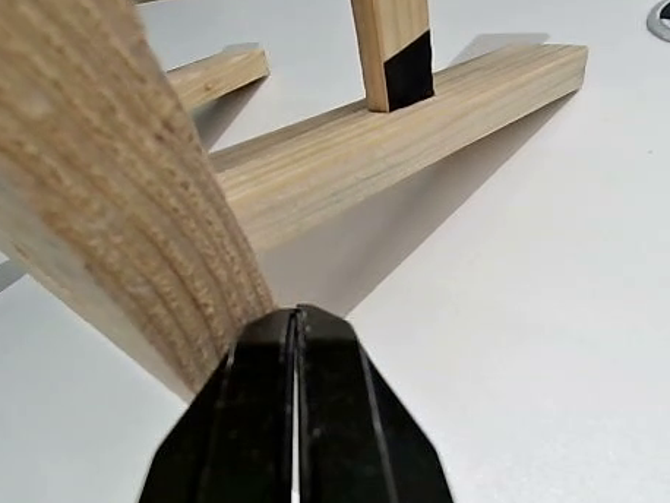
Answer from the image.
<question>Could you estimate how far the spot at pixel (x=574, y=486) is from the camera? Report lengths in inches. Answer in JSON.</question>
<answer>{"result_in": 4.8}</answer>
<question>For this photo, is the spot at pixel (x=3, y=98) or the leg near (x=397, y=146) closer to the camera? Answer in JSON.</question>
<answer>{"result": "spot at pixel (x=3, y=98)"}</answer>
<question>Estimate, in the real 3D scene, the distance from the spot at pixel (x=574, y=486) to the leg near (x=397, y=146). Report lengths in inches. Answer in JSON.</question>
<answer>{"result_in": 4.6}</answer>
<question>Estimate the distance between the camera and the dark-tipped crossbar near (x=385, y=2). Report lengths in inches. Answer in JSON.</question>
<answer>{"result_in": 6.1}</answer>
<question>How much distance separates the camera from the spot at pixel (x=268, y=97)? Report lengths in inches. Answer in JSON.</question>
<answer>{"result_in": 12.9}</answer>
